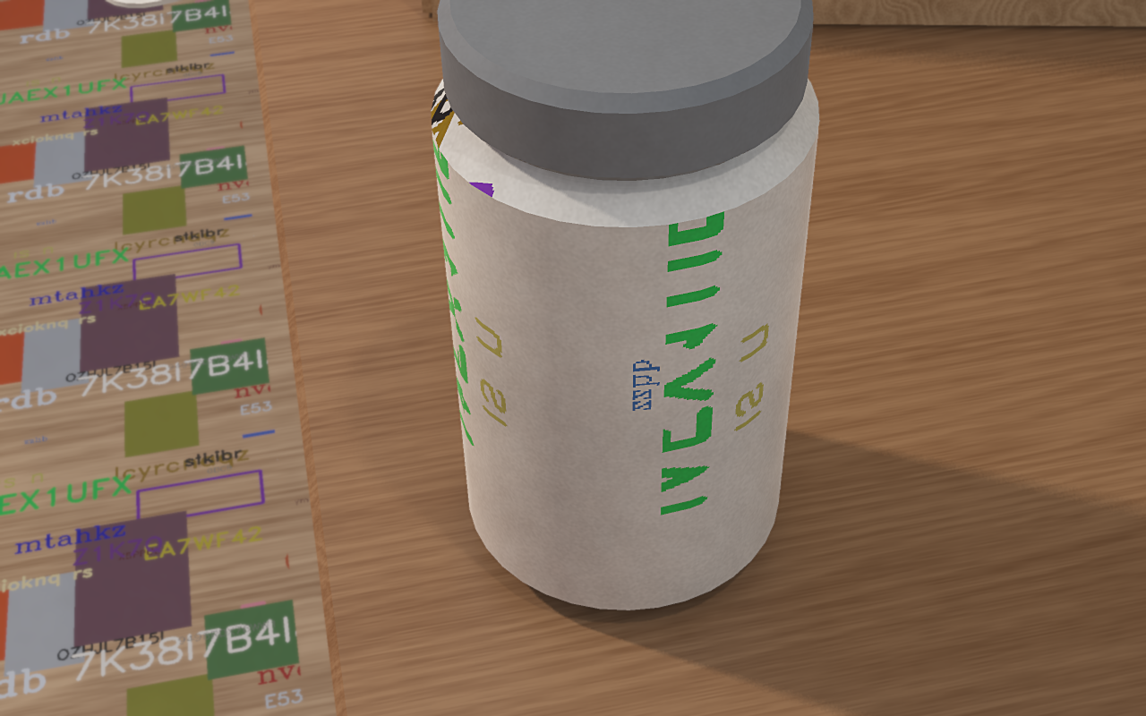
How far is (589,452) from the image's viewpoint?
0.848 ft

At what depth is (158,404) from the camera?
1.51 meters

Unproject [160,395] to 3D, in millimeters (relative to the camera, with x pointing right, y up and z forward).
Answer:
(-401, -36, 1518)

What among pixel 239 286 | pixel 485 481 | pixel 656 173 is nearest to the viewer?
pixel 656 173

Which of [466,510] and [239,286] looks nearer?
[466,510]

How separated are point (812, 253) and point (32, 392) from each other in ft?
4.25

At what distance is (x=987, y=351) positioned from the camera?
0.34 m

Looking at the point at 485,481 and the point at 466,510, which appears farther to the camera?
the point at 466,510

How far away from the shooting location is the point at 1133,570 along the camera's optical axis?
0.980ft

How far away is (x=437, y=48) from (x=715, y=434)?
213 millimetres

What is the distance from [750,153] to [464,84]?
4.3 centimetres

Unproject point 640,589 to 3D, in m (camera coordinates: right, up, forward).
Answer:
(0.012, -0.042, 0.283)

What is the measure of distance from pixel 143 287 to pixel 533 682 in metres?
1.43

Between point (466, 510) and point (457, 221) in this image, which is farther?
point (466, 510)

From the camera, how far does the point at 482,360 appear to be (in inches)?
10.20

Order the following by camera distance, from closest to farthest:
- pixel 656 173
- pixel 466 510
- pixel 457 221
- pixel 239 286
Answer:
pixel 656 173, pixel 457 221, pixel 466 510, pixel 239 286

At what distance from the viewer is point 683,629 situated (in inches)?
11.44

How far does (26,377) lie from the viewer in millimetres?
1540

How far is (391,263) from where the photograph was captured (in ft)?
1.21

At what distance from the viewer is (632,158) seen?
22.0 cm

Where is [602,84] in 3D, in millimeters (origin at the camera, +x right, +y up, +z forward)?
(4, 38, 216)

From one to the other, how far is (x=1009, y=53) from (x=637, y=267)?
23.9 cm

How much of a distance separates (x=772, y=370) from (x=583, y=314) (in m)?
0.04
